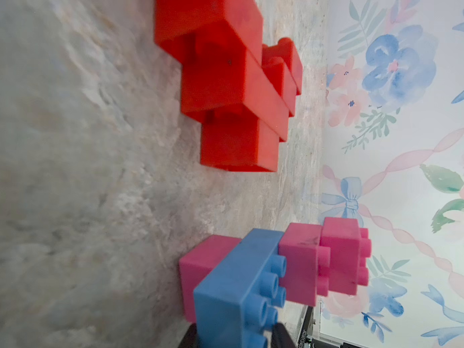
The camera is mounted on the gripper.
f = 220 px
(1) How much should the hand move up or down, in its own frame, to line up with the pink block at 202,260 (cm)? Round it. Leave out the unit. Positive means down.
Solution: -2
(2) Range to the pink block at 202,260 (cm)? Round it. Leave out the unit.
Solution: 10
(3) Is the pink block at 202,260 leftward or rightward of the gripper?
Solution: left
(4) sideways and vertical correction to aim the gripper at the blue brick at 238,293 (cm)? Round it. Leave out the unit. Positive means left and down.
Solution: [0, -3]
